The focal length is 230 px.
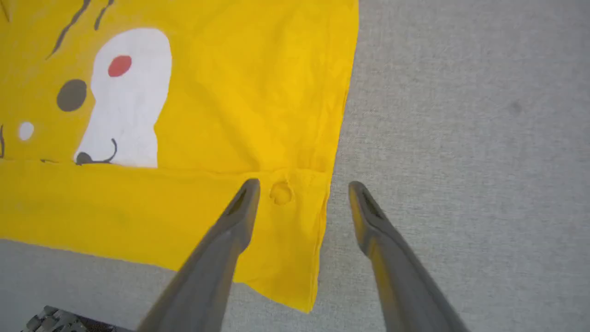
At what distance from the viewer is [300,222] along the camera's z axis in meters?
0.149

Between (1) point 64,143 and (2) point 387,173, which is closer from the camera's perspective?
(2) point 387,173

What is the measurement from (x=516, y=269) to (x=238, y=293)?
0.638 feet

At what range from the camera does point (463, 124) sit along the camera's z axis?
158 millimetres

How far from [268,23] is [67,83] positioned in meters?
0.183

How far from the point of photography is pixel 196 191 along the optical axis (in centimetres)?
16.7

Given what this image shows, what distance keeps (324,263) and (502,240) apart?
0.401 feet

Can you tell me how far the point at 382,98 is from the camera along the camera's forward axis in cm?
16.3

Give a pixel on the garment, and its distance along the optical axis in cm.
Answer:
(221,105), 16.8 cm

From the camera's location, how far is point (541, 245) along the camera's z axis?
0.148m

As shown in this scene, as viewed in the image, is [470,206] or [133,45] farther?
[133,45]

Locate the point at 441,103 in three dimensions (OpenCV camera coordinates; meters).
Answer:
(0.104, -0.043, 0.160)

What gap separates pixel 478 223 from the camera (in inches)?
5.98

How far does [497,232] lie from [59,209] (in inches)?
13.13

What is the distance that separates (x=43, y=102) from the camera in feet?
0.620

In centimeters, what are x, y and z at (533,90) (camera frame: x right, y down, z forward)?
(17.4, -5.4, 15.8)

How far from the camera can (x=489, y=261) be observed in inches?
5.89
